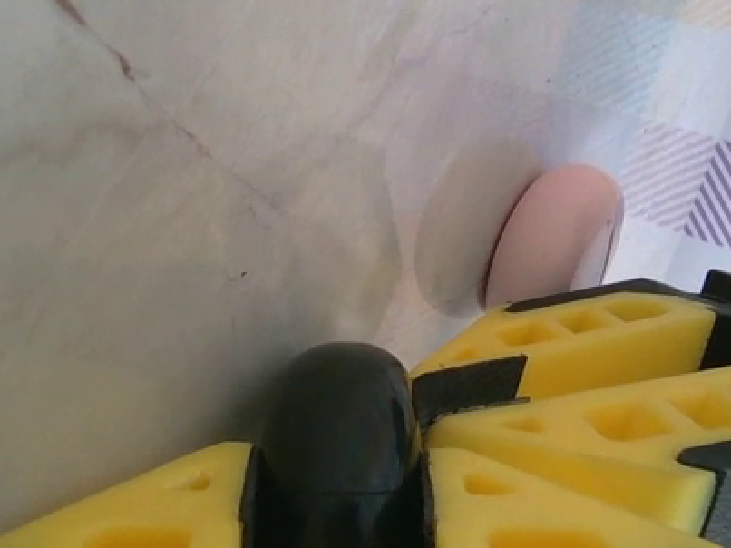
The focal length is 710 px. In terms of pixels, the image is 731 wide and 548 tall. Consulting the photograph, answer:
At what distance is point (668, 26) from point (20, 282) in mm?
250

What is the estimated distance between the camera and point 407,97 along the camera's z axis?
110 millimetres

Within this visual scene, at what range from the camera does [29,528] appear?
7.0cm

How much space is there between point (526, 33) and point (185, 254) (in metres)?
0.093

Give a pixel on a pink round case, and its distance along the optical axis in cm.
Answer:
(555, 234), 16.6 cm

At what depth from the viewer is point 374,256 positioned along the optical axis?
12.1 cm

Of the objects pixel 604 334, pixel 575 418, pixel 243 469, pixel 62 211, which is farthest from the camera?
pixel 604 334

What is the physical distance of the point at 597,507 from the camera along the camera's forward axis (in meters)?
0.075

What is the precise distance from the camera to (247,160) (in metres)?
0.083

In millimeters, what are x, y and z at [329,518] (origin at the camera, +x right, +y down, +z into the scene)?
(-4, 26, 79)

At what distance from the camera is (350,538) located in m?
0.079

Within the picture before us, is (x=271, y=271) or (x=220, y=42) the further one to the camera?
(x=271, y=271)

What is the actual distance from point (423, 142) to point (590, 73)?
91 millimetres

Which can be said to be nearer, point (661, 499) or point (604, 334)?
point (661, 499)

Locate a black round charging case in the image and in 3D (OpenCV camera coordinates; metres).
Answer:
(341,405), at (-0.003, 0.016, 0.087)

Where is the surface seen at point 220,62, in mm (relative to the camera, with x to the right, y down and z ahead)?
(-15, -22, 72)

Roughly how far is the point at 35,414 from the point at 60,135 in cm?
2.9

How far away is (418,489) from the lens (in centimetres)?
8.5

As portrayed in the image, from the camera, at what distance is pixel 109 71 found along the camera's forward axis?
0.201ft
